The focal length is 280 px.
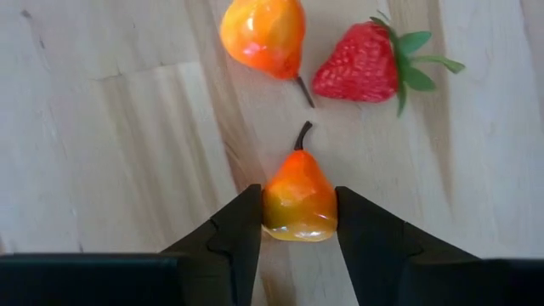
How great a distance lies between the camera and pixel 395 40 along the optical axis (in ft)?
0.34

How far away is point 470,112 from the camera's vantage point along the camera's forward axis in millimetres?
142

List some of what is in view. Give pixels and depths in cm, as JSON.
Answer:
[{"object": "strawberry", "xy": [367, 61], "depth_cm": 10.2}, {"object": "orange pear-shaped fruit", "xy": [297, 197], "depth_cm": 9.2}]

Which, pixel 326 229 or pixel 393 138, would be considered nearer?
pixel 326 229

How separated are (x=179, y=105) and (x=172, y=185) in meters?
0.03

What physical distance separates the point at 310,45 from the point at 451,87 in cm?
7.8

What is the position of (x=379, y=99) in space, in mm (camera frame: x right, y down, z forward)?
(42, -22, 109)

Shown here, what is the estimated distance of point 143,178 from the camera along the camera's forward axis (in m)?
0.11

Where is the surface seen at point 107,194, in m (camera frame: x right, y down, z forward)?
(-0.065, 0.015, 0.107)

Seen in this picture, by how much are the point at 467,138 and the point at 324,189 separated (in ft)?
0.32

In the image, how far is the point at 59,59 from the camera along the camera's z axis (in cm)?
10.4

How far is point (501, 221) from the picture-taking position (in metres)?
0.15

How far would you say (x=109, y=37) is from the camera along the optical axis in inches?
4.22

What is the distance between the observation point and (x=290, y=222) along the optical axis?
0.303 ft

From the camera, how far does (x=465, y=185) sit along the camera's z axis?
5.57 inches

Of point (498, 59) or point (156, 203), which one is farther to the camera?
point (498, 59)

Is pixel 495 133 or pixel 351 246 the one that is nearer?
pixel 351 246

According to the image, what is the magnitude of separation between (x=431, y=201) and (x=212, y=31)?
13.1 cm
